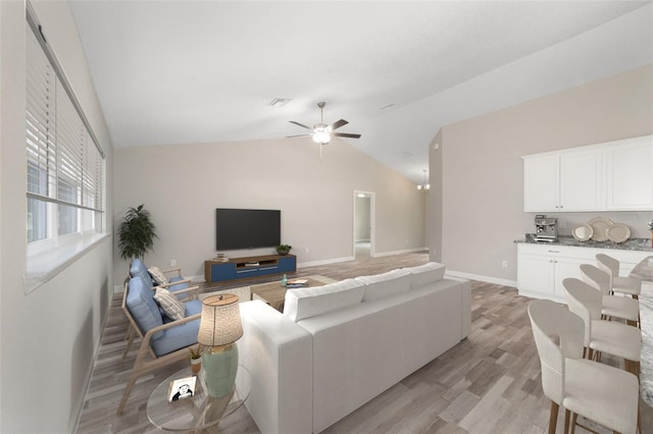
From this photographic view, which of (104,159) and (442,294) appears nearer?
(442,294)

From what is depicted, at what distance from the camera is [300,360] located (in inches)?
61.4

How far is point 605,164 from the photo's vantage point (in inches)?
156

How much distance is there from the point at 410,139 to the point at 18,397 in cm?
735

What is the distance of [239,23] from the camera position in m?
2.02

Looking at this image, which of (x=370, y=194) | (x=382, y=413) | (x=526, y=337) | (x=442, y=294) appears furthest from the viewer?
(x=370, y=194)

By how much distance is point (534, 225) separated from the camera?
15.8 feet

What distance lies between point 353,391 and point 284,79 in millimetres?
3108

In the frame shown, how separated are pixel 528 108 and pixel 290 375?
5.80 meters

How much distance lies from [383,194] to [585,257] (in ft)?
18.4

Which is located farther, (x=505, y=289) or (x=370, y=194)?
(x=370, y=194)

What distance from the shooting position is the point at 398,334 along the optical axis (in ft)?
6.94

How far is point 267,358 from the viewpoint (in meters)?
1.58

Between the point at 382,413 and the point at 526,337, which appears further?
the point at 526,337

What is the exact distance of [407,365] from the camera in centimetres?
221

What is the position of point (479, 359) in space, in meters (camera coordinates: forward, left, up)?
(2.56, -1.44, -1.34)

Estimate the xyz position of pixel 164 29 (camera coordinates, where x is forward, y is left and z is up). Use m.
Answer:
(1.92, 1.14, 1.32)

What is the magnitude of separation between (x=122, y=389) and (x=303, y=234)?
5158mm

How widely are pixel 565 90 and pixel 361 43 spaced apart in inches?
158

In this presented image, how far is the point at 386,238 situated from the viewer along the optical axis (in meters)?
9.14

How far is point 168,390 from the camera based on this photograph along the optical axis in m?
1.51

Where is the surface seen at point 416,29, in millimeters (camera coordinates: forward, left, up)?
(2586, -857, 1787)

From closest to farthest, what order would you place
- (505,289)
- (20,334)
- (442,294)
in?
(20,334) → (442,294) → (505,289)
